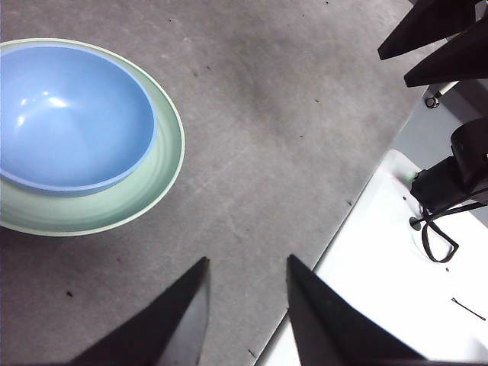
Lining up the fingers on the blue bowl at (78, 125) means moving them 6.0 in to the left and 0.5 in up.
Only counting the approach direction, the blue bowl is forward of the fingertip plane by 7.9 in.
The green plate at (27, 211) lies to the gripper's left.
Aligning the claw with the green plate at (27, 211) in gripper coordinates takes 6.1 in to the left and 1.3 in down.
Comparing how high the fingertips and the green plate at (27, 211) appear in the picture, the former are lower.
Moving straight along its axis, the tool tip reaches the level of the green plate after 4.6 in.
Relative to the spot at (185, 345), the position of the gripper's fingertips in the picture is higher.
